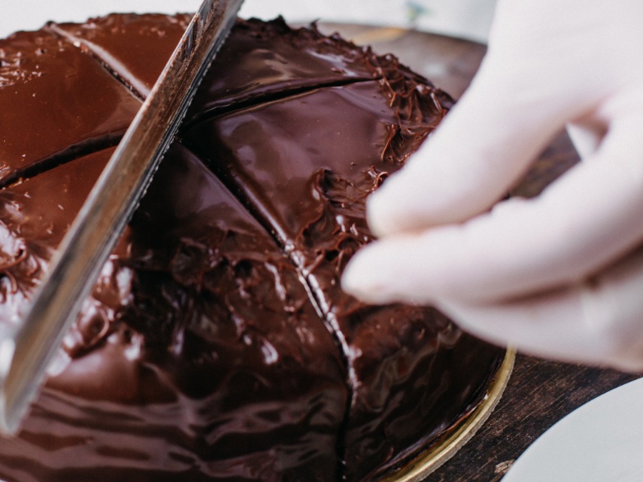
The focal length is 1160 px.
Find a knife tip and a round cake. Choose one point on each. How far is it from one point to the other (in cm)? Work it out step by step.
Knife tip: at (7, 395), depth ≈ 30.6 cm
Round cake: at (172, 282), depth ≈ 37.5 cm
Difference in the image plane ≈ 4.9 cm
Depth difference = 37.5 - 30.6 = 6.9 cm
Total distance = √(difference in the image plane² + depth difference²) = √(4.9² + 6.9²) = 8.5 cm
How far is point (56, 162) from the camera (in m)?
0.416
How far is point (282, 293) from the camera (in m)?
0.383
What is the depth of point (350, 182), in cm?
41.9
